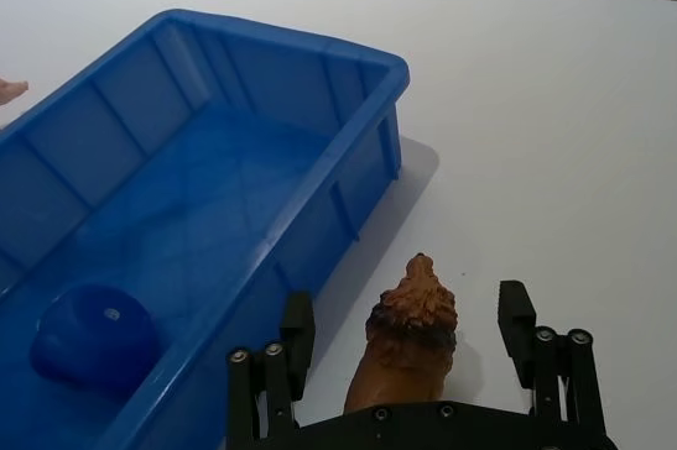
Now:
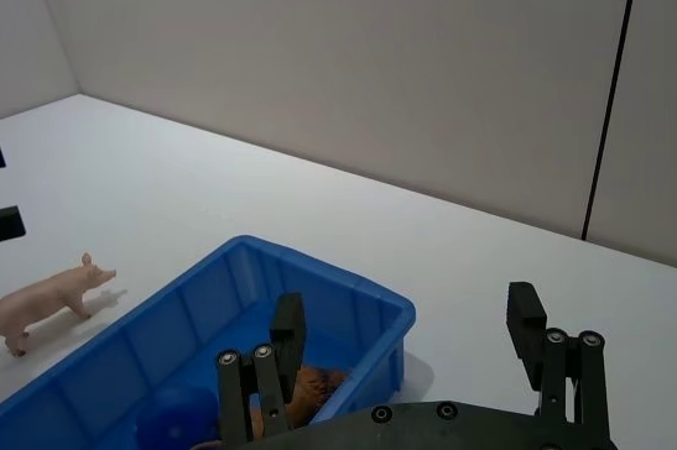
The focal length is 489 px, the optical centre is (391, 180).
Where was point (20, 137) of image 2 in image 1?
out of view
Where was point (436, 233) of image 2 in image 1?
[428, 2]
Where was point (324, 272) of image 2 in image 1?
[281, 38]
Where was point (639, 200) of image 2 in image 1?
out of view
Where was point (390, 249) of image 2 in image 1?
[372, 26]
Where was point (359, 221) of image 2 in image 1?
[330, 0]
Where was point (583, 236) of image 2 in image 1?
out of view
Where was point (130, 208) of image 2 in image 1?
[45, 18]
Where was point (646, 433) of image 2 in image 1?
out of view
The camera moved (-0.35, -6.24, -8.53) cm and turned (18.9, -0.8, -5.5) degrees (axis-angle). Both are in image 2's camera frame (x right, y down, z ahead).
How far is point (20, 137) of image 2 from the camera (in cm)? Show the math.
In image 1: out of view, so can't triangulate
Estimated depth ≈ 78.5 cm
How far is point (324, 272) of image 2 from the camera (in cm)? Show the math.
In image 1: (281, 38)
Lens distortion: small
Corrected for the turn = (281, 38) rotated by (-18.9, 0.8, 5.5) degrees = (299, 194)
Parallax in y = 194 - 272 = -78 px
Pixels from centre = 194 - 180 = 14 px
Depth = (focal length * move down - pixels from centre * move ahead) / parallax = (489 * (-6.24) - 14 * (-8.53)) / (-78) = (-3051.36 - (-119.42)) / (-78) = -2931.94 / (-78) = 37.6 cm
